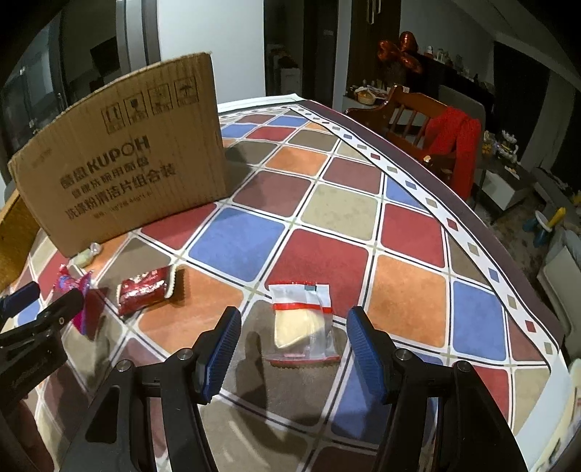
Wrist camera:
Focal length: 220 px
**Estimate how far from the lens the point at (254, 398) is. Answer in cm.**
~11.1cm.

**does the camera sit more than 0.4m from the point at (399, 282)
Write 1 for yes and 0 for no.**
0

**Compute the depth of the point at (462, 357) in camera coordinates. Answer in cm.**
~11.8cm.

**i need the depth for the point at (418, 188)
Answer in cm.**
~24.6cm.

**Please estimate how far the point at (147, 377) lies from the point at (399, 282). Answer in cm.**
~17.3cm.

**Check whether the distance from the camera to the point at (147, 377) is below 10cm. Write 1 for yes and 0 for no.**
1

